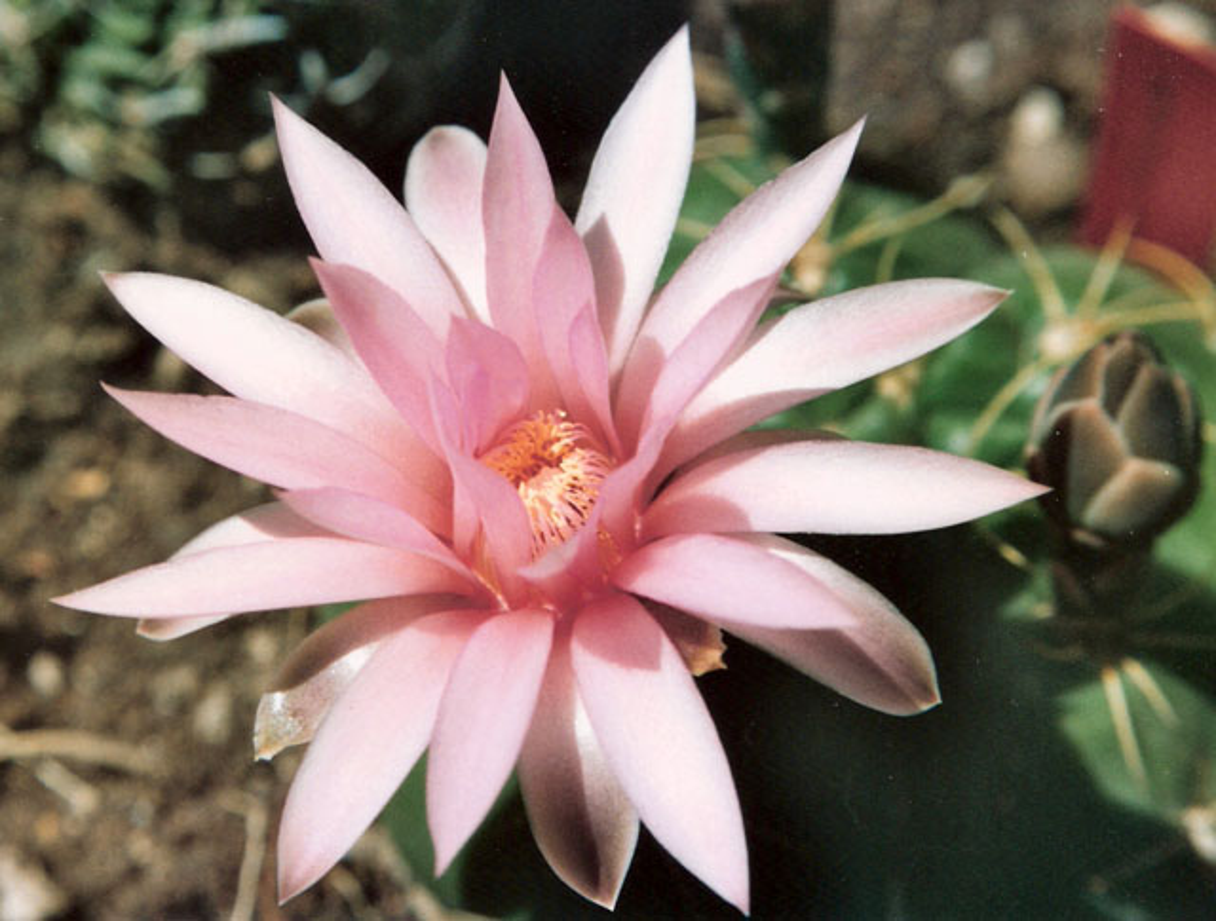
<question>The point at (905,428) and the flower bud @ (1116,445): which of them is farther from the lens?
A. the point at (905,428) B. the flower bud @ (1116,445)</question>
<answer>A</answer>
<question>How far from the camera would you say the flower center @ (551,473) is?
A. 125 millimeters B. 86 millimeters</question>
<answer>A</answer>
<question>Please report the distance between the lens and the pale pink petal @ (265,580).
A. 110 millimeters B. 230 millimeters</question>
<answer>A</answer>
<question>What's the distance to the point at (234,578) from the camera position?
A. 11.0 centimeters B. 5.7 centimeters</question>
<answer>A</answer>
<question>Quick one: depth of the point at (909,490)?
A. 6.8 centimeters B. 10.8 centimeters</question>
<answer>B</answer>
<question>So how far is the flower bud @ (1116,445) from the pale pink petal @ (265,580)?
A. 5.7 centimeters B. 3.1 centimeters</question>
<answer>A</answer>
